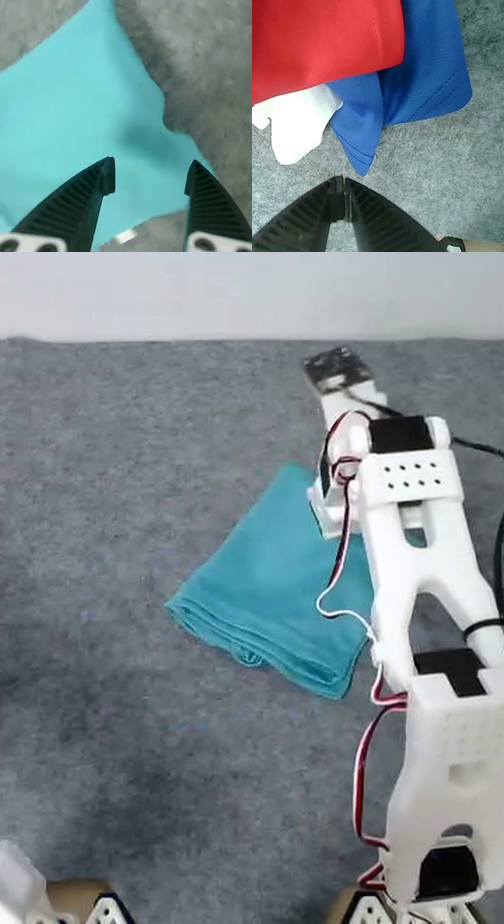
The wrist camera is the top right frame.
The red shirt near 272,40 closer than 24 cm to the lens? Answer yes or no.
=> Yes
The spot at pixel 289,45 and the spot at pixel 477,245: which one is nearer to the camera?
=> The spot at pixel 289,45.
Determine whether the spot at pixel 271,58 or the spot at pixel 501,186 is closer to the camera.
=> Closer: the spot at pixel 271,58
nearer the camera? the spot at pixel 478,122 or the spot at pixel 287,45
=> The closer one is the spot at pixel 287,45.
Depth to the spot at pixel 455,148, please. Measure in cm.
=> That's 21.7 cm.
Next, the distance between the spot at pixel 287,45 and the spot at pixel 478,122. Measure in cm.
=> Roughly 14.9 cm.
